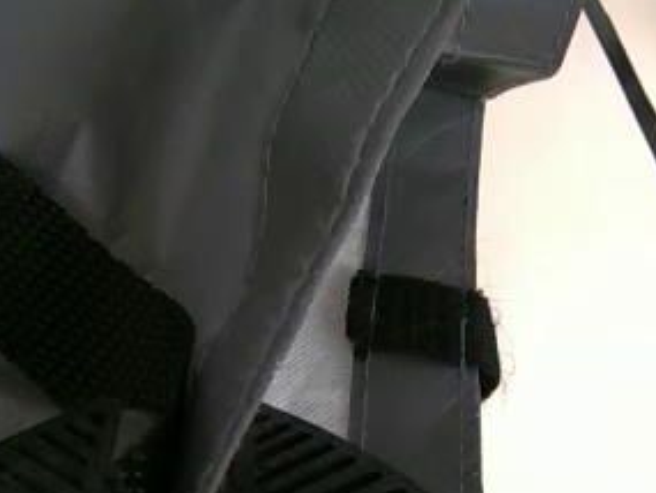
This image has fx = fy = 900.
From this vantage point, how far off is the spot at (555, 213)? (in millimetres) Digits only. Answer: 470
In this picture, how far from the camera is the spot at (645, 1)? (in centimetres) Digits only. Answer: 58.0
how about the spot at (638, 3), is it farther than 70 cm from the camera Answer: no
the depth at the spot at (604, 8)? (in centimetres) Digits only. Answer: 55.6
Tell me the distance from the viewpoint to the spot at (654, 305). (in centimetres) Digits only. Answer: 48.1
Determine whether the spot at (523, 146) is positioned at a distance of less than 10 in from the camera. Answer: no
